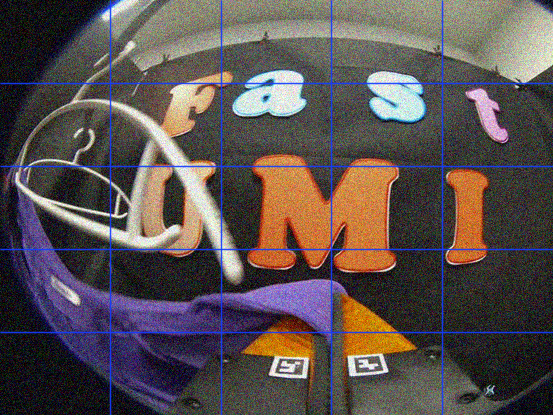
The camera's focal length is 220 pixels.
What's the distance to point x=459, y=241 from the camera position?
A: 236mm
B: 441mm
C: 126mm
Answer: B
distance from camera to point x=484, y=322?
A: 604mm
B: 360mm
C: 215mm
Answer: B
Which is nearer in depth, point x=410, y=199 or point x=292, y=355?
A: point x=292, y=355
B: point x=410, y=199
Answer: A
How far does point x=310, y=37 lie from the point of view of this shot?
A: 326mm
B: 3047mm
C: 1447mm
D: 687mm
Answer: D
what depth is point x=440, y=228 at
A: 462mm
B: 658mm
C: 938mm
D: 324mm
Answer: A
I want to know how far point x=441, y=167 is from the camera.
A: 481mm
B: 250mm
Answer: A
